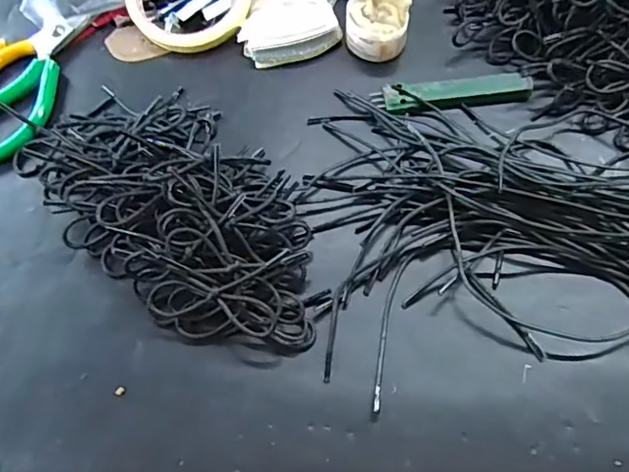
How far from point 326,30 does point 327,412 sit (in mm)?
263

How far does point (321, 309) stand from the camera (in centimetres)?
31.1

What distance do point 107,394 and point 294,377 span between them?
9.9cm

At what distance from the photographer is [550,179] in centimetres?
32.0

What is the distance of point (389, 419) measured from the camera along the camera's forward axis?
0.927 ft

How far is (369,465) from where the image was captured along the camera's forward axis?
0.27m

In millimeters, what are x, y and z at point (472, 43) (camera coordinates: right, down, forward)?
(117, -143, 397)

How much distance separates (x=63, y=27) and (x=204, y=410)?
11.76 inches

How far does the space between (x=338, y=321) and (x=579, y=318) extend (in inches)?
5.29

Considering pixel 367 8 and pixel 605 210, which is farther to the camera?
pixel 367 8

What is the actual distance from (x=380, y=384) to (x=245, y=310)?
82mm

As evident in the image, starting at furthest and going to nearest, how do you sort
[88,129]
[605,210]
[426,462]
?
[88,129] → [605,210] → [426,462]

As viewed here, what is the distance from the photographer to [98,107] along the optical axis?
0.38 m

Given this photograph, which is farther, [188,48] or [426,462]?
[188,48]

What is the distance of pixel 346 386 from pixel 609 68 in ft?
0.88

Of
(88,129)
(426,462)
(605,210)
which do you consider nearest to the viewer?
(426,462)

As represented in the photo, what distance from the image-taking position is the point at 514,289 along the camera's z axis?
313 mm

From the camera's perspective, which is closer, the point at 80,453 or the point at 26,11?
the point at 80,453

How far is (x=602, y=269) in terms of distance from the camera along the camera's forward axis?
0.31 metres

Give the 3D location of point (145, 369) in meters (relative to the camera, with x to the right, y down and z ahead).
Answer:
(-0.091, 0.072, 0.299)

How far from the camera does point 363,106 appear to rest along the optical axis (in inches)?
14.58

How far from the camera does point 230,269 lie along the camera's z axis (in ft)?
0.96

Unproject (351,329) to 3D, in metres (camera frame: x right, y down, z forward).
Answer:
(0.021, 0.052, 0.307)
